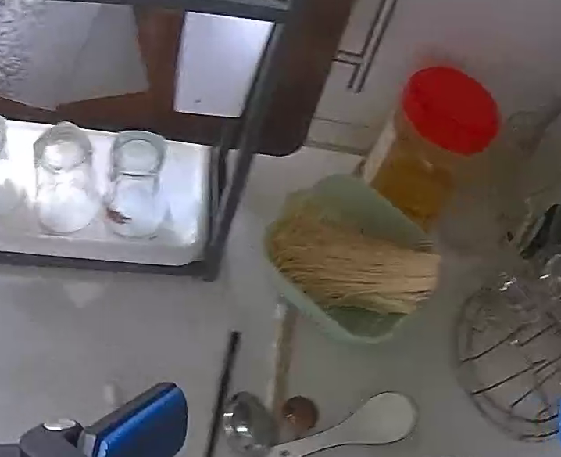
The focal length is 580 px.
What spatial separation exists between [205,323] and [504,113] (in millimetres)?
361

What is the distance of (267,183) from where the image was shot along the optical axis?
600 millimetres

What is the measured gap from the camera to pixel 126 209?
503 mm

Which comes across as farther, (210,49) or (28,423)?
(28,423)

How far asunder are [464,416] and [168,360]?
10.82 inches

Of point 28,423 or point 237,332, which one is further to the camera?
point 237,332

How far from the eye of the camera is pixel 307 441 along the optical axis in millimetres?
454

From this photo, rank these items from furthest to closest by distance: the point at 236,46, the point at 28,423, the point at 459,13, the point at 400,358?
the point at 400,358
the point at 459,13
the point at 28,423
the point at 236,46

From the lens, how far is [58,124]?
46.5 centimetres

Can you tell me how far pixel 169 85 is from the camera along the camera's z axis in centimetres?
36.1

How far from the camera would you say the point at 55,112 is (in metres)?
0.456

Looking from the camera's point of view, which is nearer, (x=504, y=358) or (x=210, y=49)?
(x=210, y=49)

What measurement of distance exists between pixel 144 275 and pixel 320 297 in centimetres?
15.6

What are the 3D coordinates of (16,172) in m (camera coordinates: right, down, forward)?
(-0.243, -0.052, 0.498)

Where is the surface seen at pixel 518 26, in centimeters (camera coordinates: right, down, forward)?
(20.9, -18.6, 48.1)

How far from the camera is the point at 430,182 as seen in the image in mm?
539

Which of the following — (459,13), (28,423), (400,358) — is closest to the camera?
(28,423)

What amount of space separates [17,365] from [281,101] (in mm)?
305

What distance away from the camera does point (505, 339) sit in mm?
564

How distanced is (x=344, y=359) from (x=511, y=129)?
0.279m

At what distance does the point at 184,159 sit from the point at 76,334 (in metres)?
0.199

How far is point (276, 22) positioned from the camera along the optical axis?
289 millimetres

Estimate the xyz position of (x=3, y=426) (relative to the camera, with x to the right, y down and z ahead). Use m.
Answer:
(-0.224, 0.149, 0.410)
